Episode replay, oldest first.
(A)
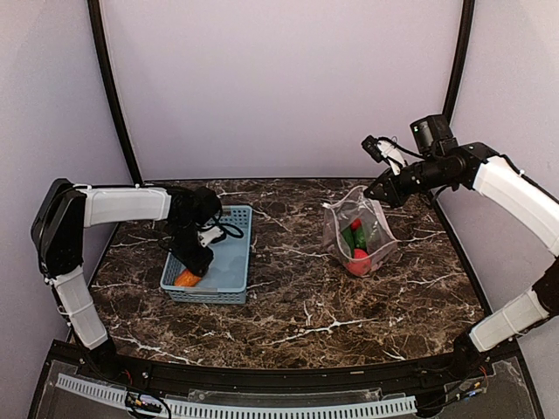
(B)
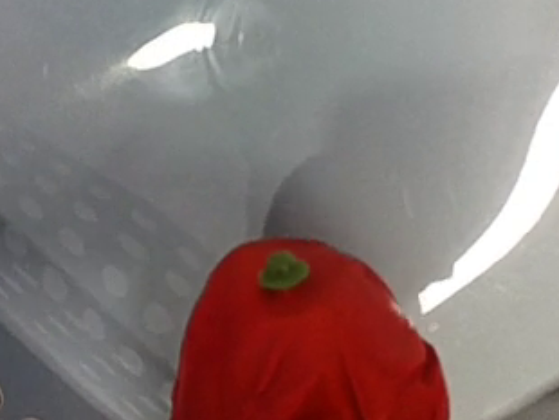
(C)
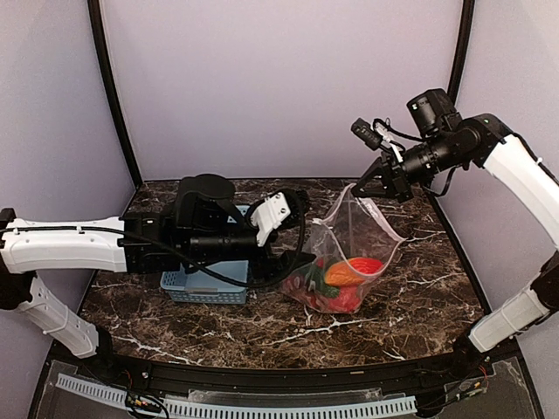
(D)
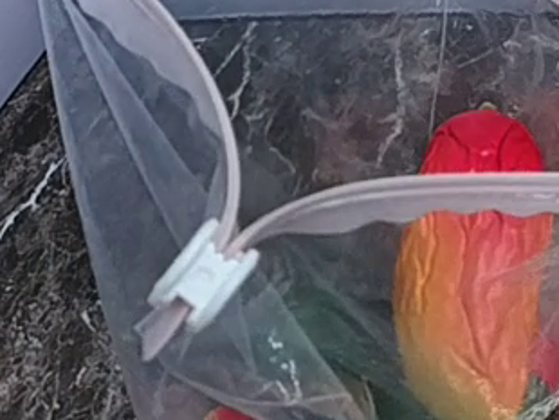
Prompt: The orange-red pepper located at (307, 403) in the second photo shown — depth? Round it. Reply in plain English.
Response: The orange-red pepper located at (307, 403) in the second photo shown is at a depth of 8 cm.

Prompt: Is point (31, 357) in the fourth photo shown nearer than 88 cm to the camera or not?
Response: Yep.

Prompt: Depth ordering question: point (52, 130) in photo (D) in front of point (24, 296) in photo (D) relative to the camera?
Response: Nope.

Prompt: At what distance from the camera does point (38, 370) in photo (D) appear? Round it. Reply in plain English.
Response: Point (38, 370) in photo (D) appears at a camera distance of 46 cm.

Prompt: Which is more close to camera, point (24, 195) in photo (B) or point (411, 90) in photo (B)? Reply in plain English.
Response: Of point (24, 195) in photo (B) and point (411, 90) in photo (B), the shallower in depth is point (411, 90) in photo (B).

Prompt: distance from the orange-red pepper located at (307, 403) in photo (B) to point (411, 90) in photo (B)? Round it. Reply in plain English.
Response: The estimated distance from point (411, 90) in photo (B) to the orange-red pepper located at (307, 403) in photo (B) is 5 cm.

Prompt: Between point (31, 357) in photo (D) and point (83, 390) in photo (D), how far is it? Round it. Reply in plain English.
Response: In the real scene, point (83, 390) in photo (D) and point (31, 357) in photo (D) are separated by 6 cm, point to point.

